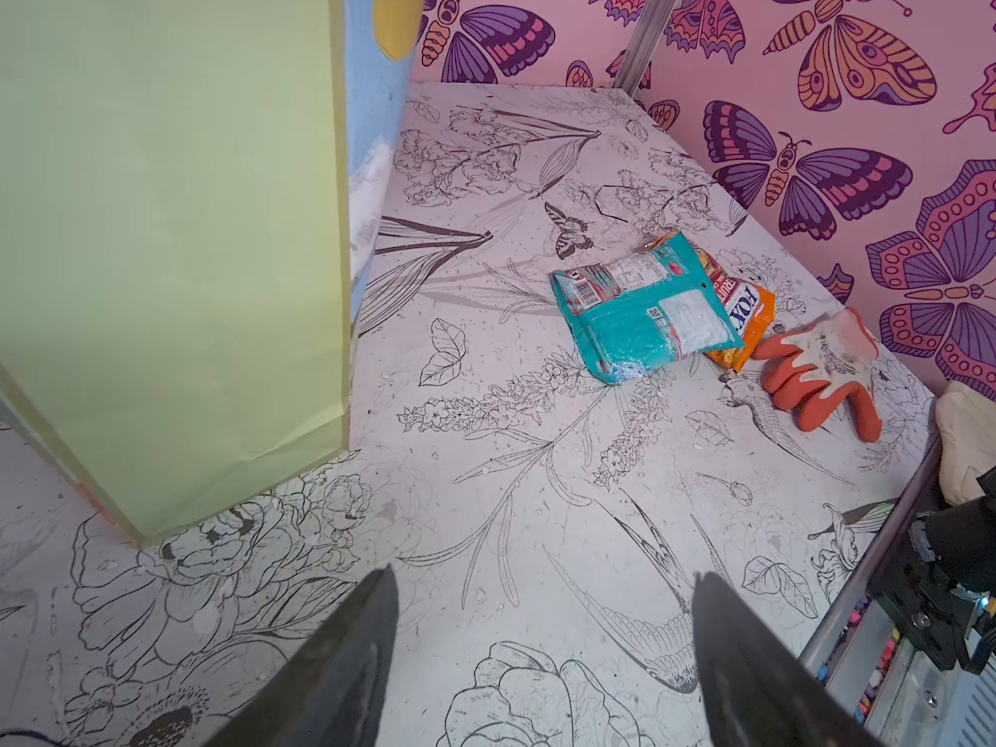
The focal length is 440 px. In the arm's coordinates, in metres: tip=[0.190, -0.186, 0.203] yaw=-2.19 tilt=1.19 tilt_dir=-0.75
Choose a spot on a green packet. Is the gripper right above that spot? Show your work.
Green packet: at (639, 304)
Where the gripper would land: (421, 688)
Error right in the image ~ 0.156 m
Error up in the image ~ 0.282 m
Image right, in the arm's axes = (cos(yaw), sin(yaw)) = (cos(-2.19), sin(-2.19)) = (-0.580, -0.814)
Image up, in the arm's axes = (-sin(yaw), cos(yaw)) = (0.814, -0.580)
Move = error right * image right + error up * image up = 0.156 * (-0.580, -0.814) + 0.282 * (0.814, -0.580) = (0.139, -0.291) m
Goal = tip + move = (0.190, -0.186) + (0.139, -0.291) = (0.329, -0.477) m
Distance to move = sqrt(0.139**2 + (-0.291)**2) = 0.322 m
Lined up (within 0.02 m)? 0.322 >= 0.02, so no
